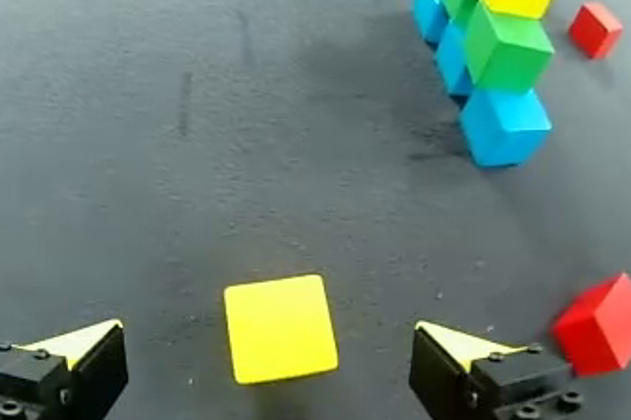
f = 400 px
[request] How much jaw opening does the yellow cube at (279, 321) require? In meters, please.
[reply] 0.030 m
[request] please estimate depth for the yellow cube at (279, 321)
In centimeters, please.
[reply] 11.3 cm
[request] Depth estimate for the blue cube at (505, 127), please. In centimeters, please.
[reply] 14.6 cm
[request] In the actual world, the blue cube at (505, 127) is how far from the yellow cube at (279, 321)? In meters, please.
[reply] 0.122 m
